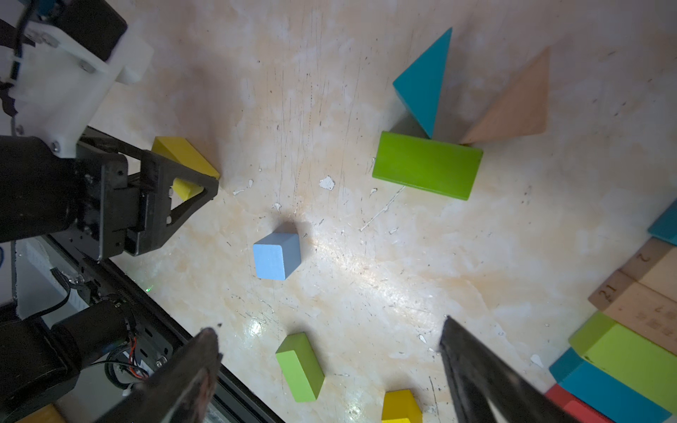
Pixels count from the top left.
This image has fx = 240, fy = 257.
In the photo, the light blue cube seen at column 278, row 249 appears, relative to the green brick seen at column 428, row 165, more to the left.
Looking at the image, the green brick seen at column 428, row 165 is positioned relative to the light blue cube seen at column 278, row 249 in this vertical direction: up.
